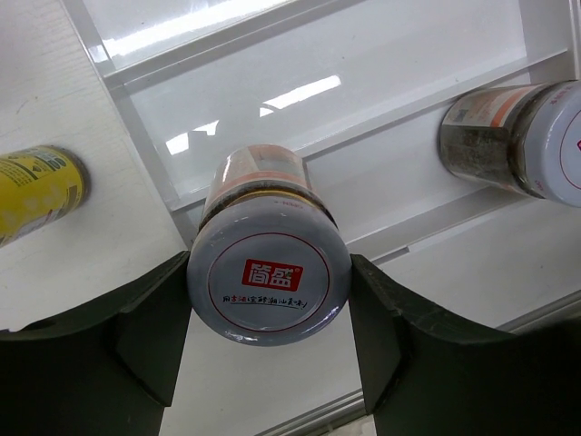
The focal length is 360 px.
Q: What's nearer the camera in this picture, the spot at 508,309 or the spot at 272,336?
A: Going with the spot at 272,336.
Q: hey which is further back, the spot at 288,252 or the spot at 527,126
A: The farther one is the spot at 527,126.
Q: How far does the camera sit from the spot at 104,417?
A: That's 76 mm.
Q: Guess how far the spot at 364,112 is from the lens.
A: Approximately 242 mm.
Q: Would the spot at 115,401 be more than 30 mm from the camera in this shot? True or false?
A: True
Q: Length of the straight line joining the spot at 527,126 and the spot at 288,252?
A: It's about 142 mm.
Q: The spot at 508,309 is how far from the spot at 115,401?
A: Approximately 341 mm.
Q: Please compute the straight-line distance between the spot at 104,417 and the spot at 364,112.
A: ~223 mm
